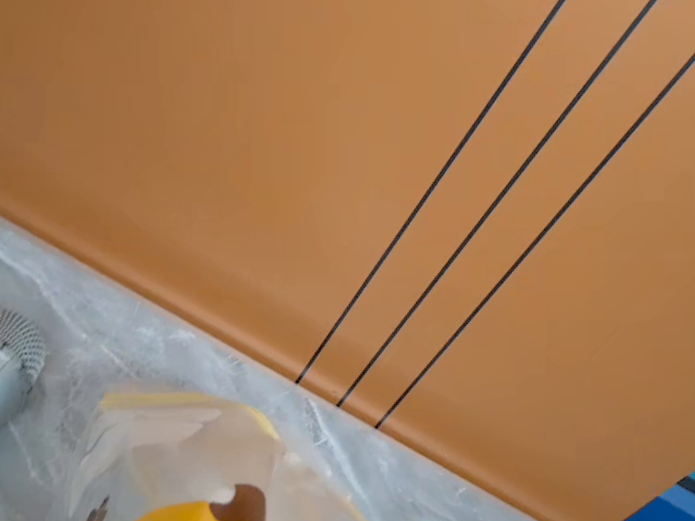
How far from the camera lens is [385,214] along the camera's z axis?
0.42 meters

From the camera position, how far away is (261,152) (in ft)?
1.33

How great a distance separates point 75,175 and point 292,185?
0.15m

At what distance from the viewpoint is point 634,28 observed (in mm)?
370

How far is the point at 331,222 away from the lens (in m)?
0.42

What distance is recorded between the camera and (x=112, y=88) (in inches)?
15.45

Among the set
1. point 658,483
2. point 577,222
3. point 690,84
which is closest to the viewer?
point 690,84

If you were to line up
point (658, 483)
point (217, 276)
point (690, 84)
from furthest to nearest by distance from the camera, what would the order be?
point (658, 483), point (217, 276), point (690, 84)

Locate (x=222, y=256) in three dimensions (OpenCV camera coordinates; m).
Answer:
(-0.092, -0.002, 0.439)

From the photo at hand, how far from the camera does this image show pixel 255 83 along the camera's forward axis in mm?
388

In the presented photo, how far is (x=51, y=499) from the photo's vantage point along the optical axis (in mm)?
266

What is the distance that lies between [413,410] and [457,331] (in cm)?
7.3

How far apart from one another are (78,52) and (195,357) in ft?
0.64

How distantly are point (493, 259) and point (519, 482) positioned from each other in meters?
0.19

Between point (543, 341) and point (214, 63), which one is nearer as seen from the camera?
point (214, 63)

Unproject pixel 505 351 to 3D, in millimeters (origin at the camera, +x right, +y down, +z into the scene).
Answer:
(106, 62, 457)

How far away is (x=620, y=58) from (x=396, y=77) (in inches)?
4.50

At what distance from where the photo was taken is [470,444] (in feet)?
1.62

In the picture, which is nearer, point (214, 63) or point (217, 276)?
point (214, 63)

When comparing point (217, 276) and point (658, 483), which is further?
point (658, 483)

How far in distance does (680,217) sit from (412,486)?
22.1 centimetres

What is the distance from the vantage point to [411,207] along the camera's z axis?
0.42 m

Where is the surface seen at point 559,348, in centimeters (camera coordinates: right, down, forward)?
(13.9, 6.0, 45.2)
